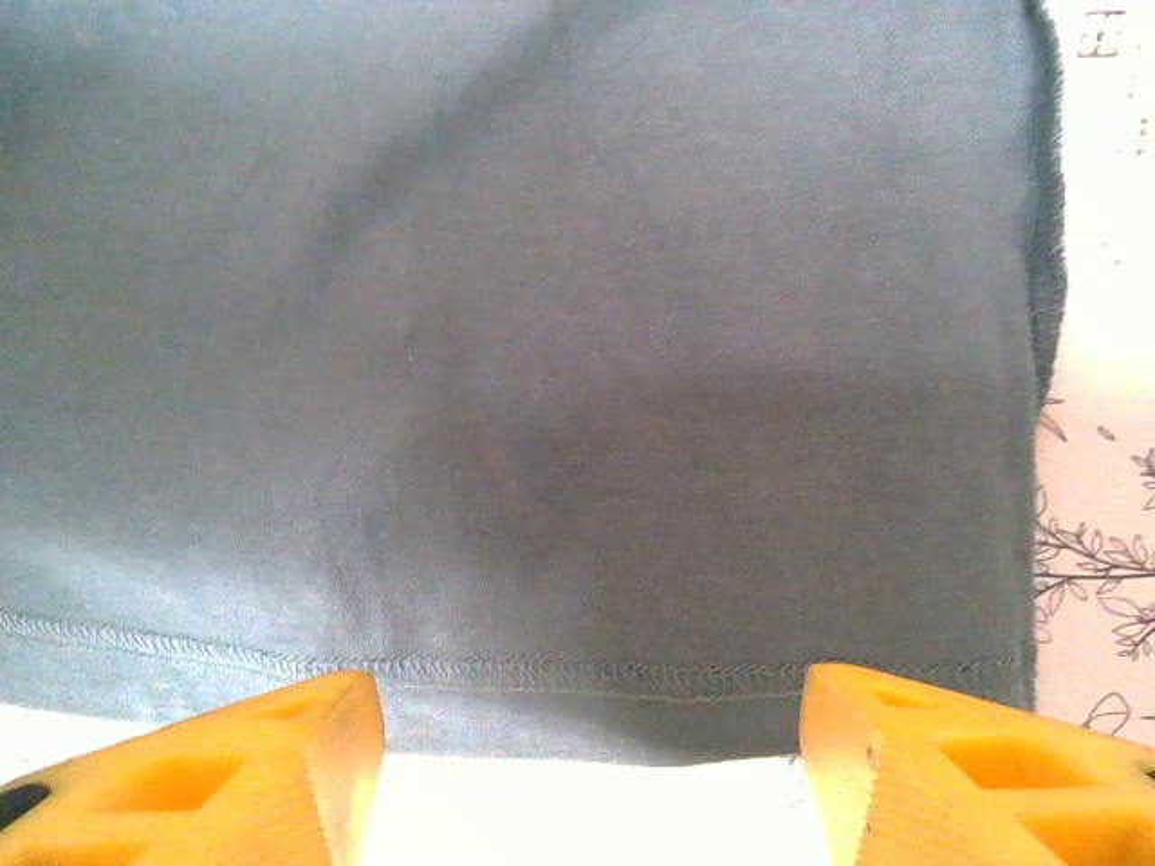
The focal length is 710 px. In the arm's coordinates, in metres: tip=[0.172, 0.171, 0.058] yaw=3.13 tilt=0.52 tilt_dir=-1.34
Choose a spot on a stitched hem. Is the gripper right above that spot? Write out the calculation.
Stitched hem: pixel (639, 681)
Spot straight below the gripper: (619, 633)
Gap right in the image ≈ 0.004 m
Gap up in the image ≈ -0.009 m
Image right, in the arm's axes = (cos(yaw), sin(yaw)) = (cos(3.13), sin(3.13)) = (-1.000, 0.012)
Image up, in the arm's axes = (-sin(yaw), cos(yaw)) = (-0.012, -1.000)
Move = gap right * image right + gap up * image up = 0.004 * (-1.000, 0.012) + (-0.009) * (-0.012, -1.000) = (-0.004, 0.009) m
New position = tip + move = (0.172, 0.171) + (-0.004, 0.009) = (0.168, 0.180) m
Distance to move = sqrt((-0.004)^2 + 0.009^2) = 0.010 m
Lined up (within 0.02 m)? 0.010 < 0.02, so yes
